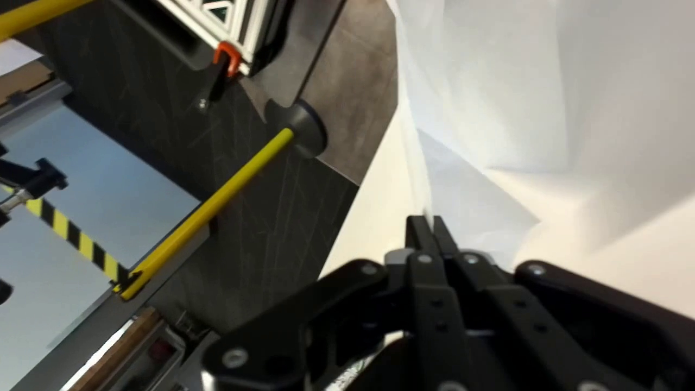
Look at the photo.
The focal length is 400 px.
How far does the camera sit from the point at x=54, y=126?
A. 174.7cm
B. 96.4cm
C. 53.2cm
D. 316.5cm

D.

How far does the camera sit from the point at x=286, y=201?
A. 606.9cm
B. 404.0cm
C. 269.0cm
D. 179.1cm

C.

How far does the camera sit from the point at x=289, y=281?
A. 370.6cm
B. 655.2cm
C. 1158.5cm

A.

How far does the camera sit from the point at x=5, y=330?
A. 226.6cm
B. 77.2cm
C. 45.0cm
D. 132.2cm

A.

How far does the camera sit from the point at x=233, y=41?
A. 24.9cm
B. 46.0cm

B.

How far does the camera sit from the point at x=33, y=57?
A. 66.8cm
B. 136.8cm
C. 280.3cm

B.

